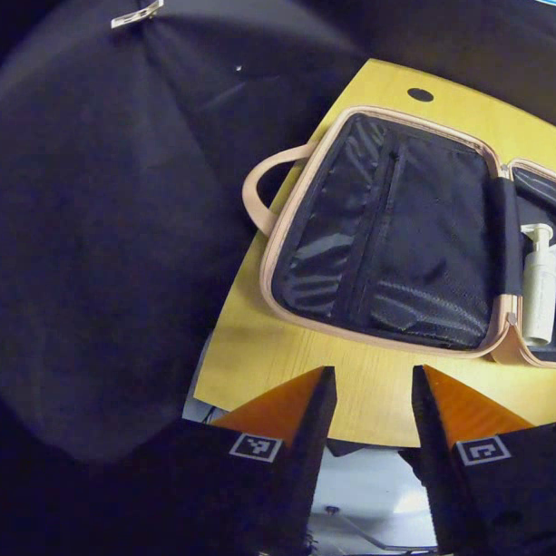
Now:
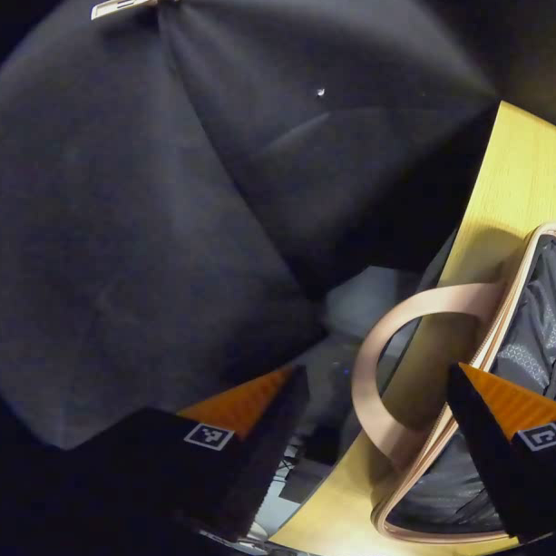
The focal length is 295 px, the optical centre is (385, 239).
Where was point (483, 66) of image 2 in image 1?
[349, 37]
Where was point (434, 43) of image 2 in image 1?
[311, 27]
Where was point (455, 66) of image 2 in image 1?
[329, 40]
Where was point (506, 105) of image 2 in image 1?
[373, 60]
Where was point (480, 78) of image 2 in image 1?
[349, 45]
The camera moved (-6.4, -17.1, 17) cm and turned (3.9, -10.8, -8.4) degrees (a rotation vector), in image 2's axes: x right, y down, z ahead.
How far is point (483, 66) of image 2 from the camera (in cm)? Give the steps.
In image 1: (349, 37)
Lens distortion: too large to triangulate
Estimated depth: about 37.2 cm
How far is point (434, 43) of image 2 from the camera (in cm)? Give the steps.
In image 1: (311, 27)
Lens distortion: too large to triangulate
Estimated depth: about 32.7 cm
